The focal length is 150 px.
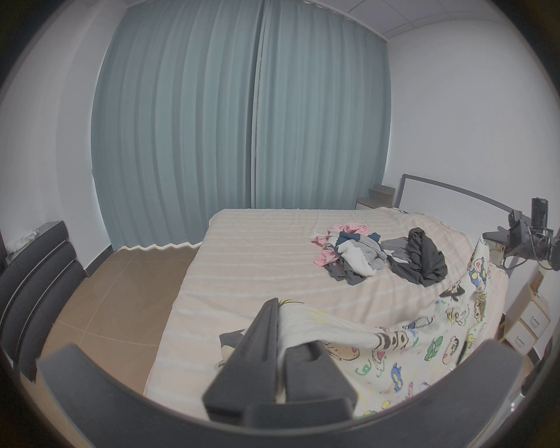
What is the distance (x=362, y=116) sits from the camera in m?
1.352

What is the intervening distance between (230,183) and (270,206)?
0.440 m

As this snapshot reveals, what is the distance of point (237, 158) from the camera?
122.6 cm

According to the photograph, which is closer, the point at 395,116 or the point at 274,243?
the point at 274,243

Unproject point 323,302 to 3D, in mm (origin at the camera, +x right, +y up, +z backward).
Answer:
(137, -243, -421)

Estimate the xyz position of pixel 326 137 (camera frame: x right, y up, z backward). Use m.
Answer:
(0.478, 0.874, -1.371)

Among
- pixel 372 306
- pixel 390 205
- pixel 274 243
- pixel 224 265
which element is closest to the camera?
pixel 372 306

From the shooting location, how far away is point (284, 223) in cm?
101.0

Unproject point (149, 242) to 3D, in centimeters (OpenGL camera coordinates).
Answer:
(-138.5, -19.7, -130.0)

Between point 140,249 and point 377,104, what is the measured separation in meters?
3.231

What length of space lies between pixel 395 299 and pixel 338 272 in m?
0.237

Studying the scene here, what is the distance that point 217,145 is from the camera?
113.9 centimetres

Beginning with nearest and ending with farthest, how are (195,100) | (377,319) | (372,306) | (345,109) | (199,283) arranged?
(377,319) → (372,306) → (199,283) → (195,100) → (345,109)

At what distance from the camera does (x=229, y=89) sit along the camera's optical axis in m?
0.967

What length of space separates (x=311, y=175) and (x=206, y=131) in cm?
105.4

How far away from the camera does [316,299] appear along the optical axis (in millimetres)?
433

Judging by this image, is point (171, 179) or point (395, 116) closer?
point (171, 179)

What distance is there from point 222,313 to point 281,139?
53.65 inches

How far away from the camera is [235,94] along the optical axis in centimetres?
99.6

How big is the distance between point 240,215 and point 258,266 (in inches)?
23.68

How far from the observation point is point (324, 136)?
53.98 inches

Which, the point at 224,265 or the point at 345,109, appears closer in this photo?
the point at 224,265

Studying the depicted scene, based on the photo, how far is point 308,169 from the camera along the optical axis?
4.740 ft
